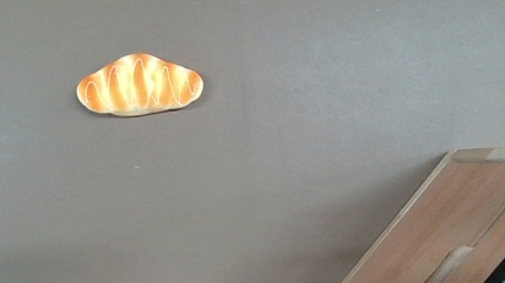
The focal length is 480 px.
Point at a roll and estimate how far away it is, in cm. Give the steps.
Location: (139, 86)
Edges: (77, 95), (198, 74)
Span in the image = √((198 − 77)² + (95 − 74)²) = 123 px
True span ≈ 12.9 cm
Depth = focal length × true span ÷ span in the image = 480 × 12.9 ÷ 123 = 50.3 cm
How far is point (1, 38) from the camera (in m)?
0.510
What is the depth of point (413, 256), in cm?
45.4
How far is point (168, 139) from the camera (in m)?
0.528
